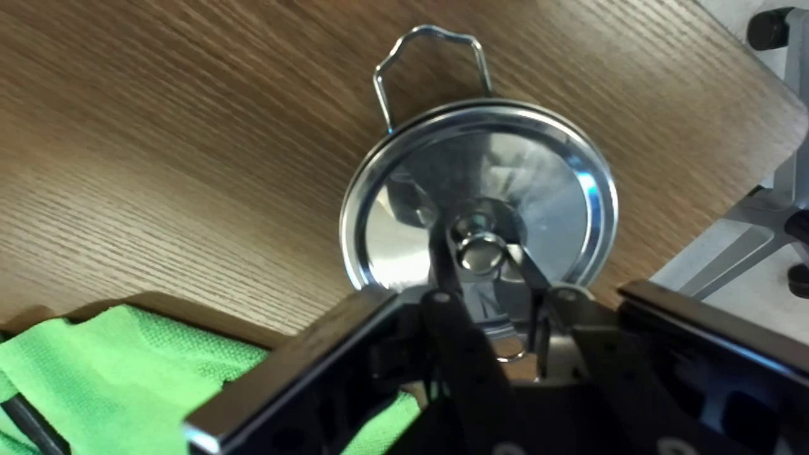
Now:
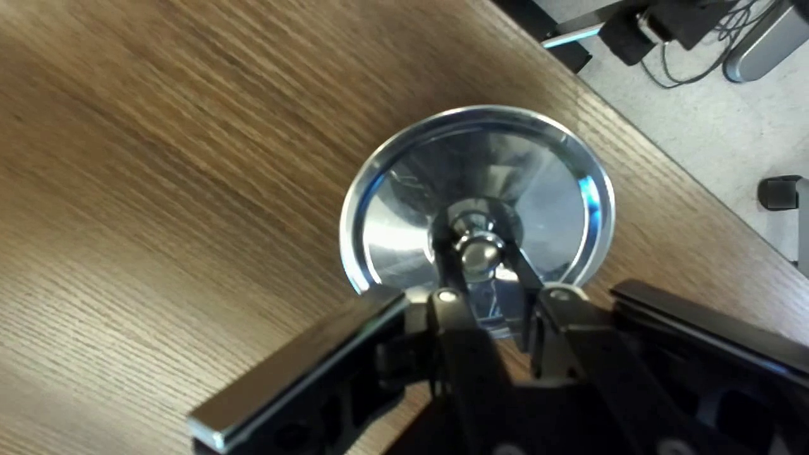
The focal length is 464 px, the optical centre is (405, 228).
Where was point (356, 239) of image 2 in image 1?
moved
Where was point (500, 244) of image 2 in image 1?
moved
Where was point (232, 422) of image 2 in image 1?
on the gripper
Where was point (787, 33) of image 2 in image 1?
out of view
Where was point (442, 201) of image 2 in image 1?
moved
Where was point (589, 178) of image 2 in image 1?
moved
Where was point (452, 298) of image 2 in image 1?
moved
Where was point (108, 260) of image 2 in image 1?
out of view
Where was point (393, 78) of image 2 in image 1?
out of view
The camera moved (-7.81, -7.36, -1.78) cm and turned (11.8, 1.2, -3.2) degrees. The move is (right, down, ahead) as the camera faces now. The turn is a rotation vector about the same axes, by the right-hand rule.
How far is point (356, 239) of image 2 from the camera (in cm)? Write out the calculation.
Same point in image 1: it moved, so can't triangulate
Depth ~ 17.3 cm
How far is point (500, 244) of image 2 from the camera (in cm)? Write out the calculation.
Same point in image 1: it moved, so can't triangulate
Depth ~ 16.3 cm
